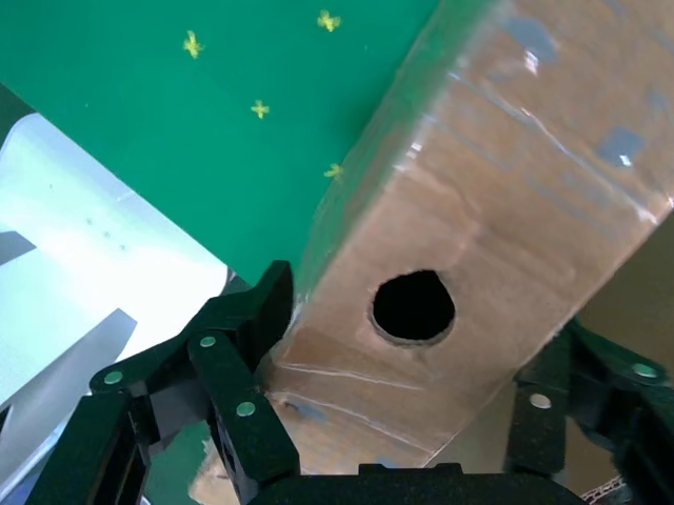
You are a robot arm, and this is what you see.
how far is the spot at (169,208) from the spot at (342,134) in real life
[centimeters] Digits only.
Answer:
14.2
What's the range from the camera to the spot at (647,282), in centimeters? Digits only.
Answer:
28.9
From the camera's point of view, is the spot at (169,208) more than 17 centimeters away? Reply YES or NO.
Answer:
YES
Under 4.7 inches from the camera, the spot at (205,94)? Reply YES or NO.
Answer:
NO
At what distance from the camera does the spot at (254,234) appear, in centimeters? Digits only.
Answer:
33.5
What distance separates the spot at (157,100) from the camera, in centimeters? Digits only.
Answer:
30.8
